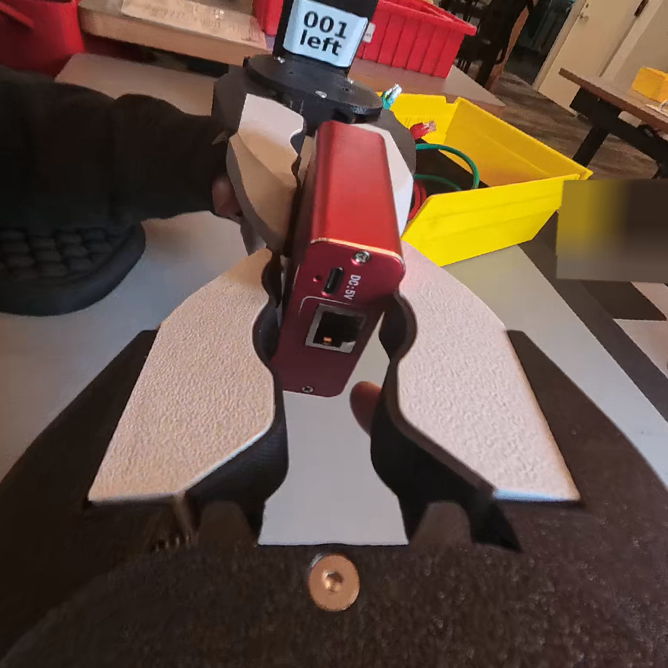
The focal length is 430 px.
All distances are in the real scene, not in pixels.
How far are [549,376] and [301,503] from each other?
0.191 m

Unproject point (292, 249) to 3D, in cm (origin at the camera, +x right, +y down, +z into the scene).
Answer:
(-1.2, -2.6, 12.3)

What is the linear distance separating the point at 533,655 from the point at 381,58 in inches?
36.75

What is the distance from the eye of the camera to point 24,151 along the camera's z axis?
0.865 feet

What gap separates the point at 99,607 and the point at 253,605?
0.056 feet

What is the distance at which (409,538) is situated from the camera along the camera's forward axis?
235 millimetres

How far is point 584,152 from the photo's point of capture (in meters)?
2.230

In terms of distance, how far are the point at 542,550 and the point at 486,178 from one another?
58.0 cm

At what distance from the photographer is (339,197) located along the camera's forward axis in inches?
4.06

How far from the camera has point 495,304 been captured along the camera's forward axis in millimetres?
423

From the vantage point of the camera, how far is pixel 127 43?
2.102ft

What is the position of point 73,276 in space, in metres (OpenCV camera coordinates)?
(-0.172, -0.041, 0.284)

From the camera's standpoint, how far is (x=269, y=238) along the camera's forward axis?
139mm

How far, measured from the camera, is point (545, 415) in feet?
0.251

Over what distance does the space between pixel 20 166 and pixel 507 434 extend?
0.327m

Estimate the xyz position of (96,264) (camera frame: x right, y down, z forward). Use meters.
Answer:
(-0.165, -0.051, 0.296)

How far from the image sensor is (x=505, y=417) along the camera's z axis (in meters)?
0.076
